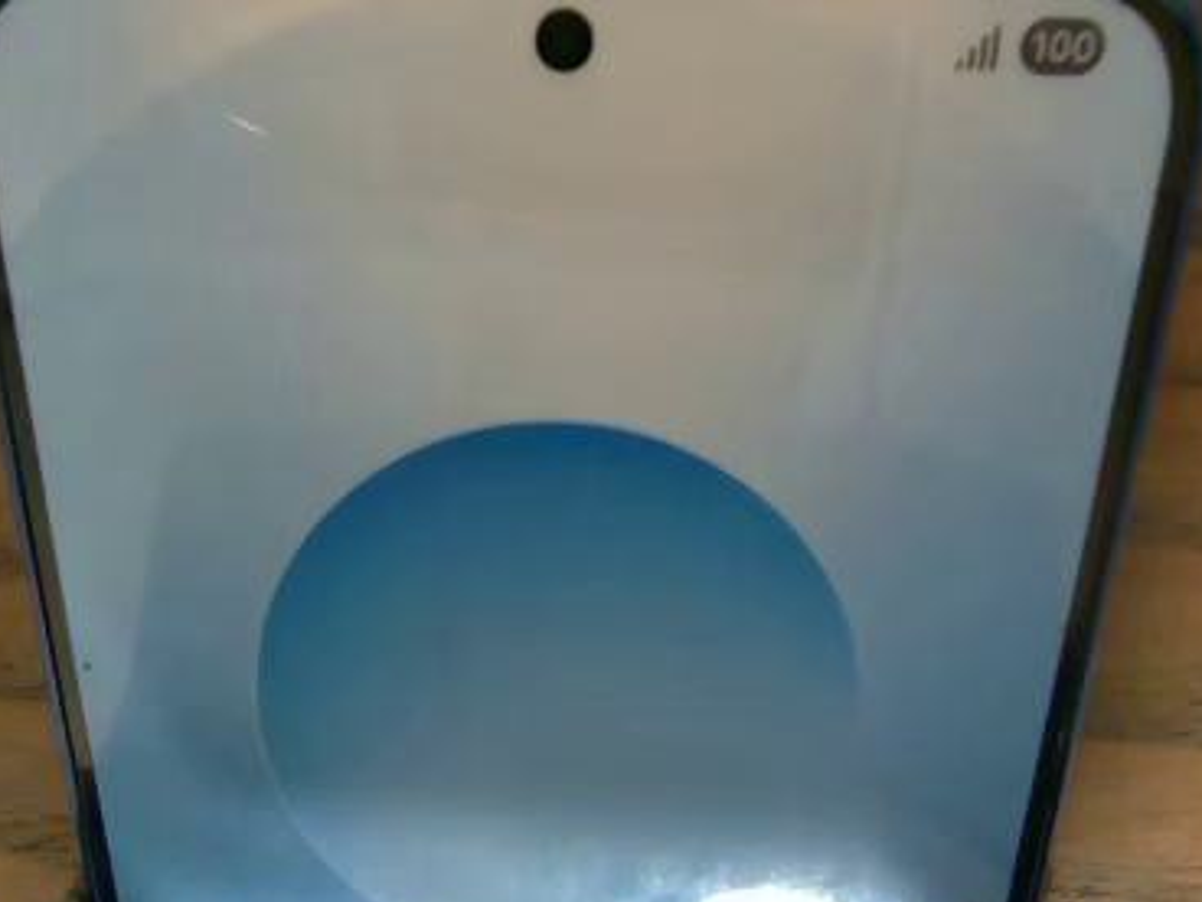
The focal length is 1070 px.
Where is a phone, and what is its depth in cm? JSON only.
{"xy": [573, 331], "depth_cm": 6.7}
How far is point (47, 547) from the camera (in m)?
0.073
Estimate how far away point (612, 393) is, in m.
0.069
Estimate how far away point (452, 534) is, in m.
0.073
